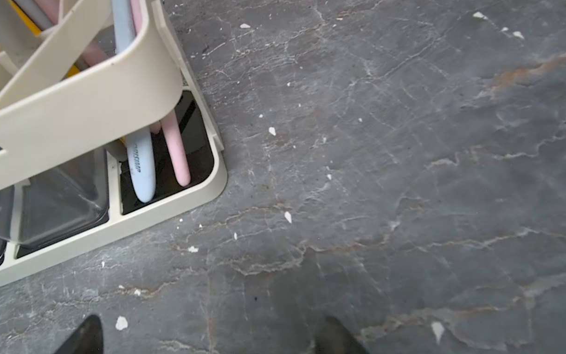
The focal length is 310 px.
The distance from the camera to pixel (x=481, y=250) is 17 cm.
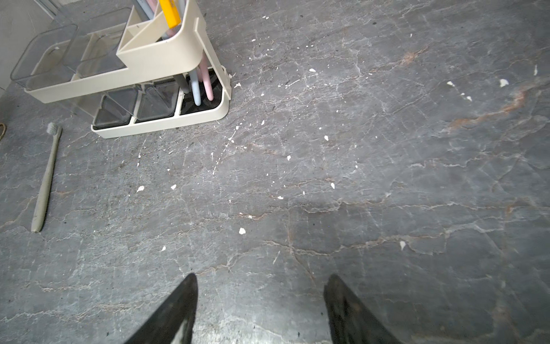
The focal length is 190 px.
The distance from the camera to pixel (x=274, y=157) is 24 cm.
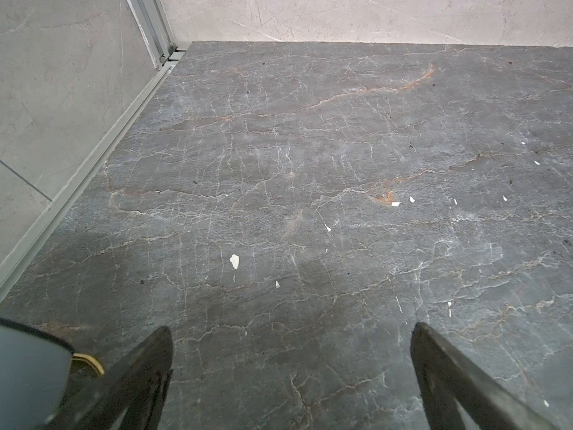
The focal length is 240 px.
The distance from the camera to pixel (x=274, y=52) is 34 cm.
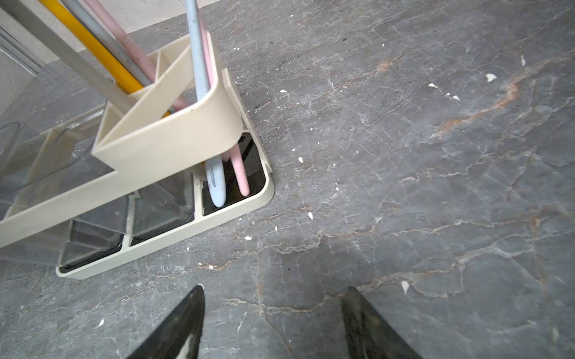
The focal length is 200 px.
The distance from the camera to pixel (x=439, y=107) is 19 cm.
